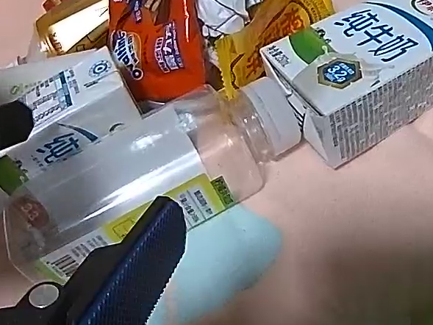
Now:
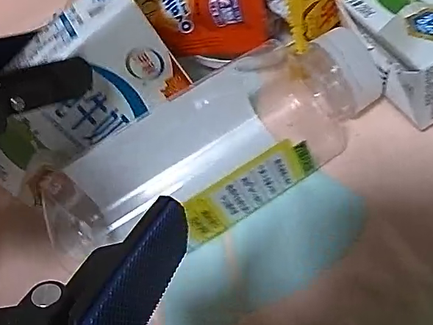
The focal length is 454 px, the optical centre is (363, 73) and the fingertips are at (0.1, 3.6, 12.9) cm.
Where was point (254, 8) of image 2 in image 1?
[193, 55]
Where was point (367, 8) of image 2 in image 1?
[285, 58]
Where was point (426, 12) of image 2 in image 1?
[336, 62]
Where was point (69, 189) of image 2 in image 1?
[43, 215]
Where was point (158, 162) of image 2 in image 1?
[109, 191]
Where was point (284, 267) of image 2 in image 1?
[209, 289]
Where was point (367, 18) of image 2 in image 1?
[284, 67]
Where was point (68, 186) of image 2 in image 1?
[43, 212]
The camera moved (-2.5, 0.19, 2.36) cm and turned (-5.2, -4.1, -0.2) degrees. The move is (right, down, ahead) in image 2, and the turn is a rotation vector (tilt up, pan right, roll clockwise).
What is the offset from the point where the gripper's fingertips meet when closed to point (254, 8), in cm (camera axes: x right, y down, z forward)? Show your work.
Match in image 1: (193, 55)
Lens distortion: too large to triangulate
Depth by eye ≈ 21.7 cm
Right of the camera = (x - centre x) × depth / focal length = (254 - 363) × 21.7 / 454 = -5.2 cm
Down from the camera = (y - centre y) × depth / focal length = (8 - 73) × 21.7 / 454 = -3.1 cm
From the fingertips = (right, down, depth) - fingertips = (-5.2, -3.1, 21.7) - (0.1, 3.6, 12.9) = (-5.3, -6.7, 8.8) cm
Would closing now pinch that exact spot? no
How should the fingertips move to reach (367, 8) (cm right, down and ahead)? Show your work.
Match in image 1: (285, 58)
Lens distortion: small
Without the rotation = (285, 58) rotated by (5.2, 4.1, 0.2) degrees = (318, 17)
Parallax in x = 318 - 367 = -49 px
Pixels from centre = 318 - 363 = -45 px
Depth = (focal length × move right - pixels from centre × move ahead) / parallax = (454 × (-2.5) - (-45) × 2.36) / (-49) = (-1135 - (-106.2)) / (-49) = -1028.8 / (-49) = 21.0 cm
Right of the camera = (x - centre x) × depth / focal length = (367 - 363) × 21.0 / 454 = 0.2 cm
Down from the camera = (y - centre y) × depth / focal length = (8 - 73) × 21.0 / 454 = -3.0 cm
From the fingertips = (right, down, depth) - fingertips = (0.2, -3.0, 21.0) - (0.1, 3.6, 12.9) = (0.1, -6.6, 8.1) cm
Would closing now pinch that exact spot? no
